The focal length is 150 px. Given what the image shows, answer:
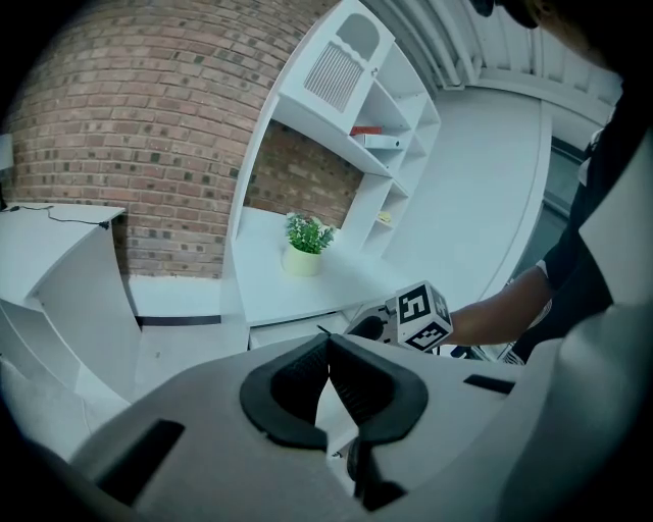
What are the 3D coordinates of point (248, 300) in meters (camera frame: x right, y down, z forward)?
(-0.166, 0.089, 0.302)

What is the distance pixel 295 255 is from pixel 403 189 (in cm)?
84.2

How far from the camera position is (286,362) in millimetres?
61

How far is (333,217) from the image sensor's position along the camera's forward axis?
1.087 m

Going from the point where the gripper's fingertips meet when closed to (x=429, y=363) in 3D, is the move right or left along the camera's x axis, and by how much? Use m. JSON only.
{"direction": "right", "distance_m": 0.036}

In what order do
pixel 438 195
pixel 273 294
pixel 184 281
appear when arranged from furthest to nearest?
pixel 438 195 → pixel 184 281 → pixel 273 294

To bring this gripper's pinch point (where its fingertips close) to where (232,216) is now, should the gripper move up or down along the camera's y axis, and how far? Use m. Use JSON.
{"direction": "up", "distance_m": 0.220}

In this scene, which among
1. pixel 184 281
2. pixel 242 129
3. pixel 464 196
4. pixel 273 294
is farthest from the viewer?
pixel 464 196

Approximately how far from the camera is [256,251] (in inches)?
19.65

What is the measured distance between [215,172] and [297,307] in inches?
27.80

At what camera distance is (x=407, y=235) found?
1.227 meters

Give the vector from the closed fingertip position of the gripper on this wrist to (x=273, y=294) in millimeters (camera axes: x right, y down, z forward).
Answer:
(-134, 32, 245)

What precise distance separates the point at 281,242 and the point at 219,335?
2.629ft

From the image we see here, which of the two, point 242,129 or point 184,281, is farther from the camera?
point 184,281

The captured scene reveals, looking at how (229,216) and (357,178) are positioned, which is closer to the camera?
(229,216)

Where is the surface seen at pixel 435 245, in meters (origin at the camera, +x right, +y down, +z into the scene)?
(0.855, -0.106, 1.067)

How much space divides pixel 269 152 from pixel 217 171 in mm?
266

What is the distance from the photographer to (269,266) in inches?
17.80

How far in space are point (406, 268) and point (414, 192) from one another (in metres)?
0.676

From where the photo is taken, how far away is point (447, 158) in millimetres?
963

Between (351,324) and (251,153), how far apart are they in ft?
1.820

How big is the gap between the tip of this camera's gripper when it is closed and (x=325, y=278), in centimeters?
41.3

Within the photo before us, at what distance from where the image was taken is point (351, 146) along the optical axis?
58.8 cm

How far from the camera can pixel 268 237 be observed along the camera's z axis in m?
0.642

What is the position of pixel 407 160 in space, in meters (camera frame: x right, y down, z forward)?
(0.589, -0.714, 0.935)

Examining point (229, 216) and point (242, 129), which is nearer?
point (242, 129)

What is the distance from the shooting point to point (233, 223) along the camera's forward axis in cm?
49.1
